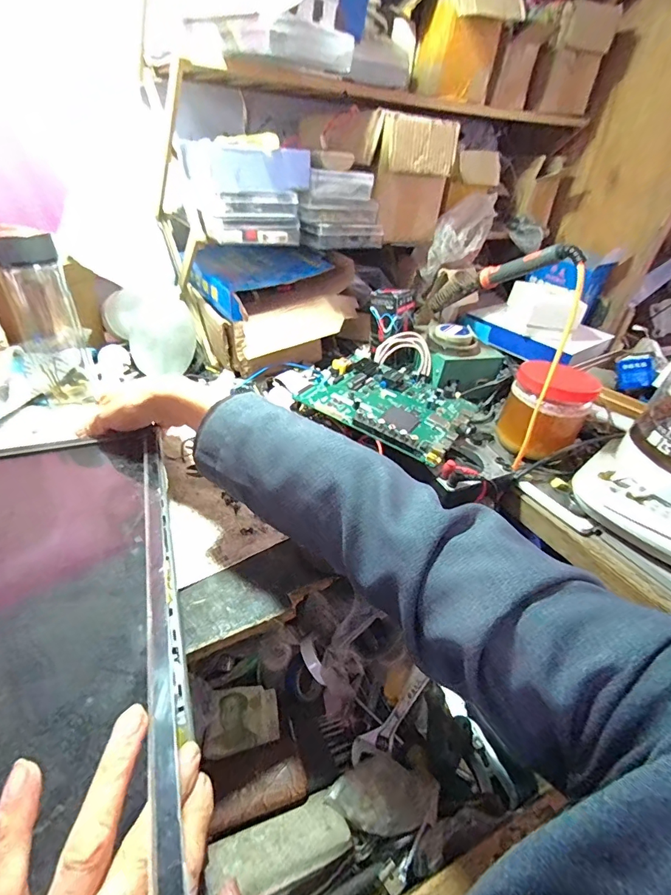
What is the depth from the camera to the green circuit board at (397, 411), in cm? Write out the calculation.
Opposite edges: (320, 371), (458, 437)
Physical size across the view ~ 19.6 cm
Size in pixels = sqrt((458 - 320)**2 + (437 - 371)**2) = 153 px
Focal length ~ 430 px
Depth = focal length * physical size / size in pixels = 430 * 19.6 / 153 = 55.1 cm
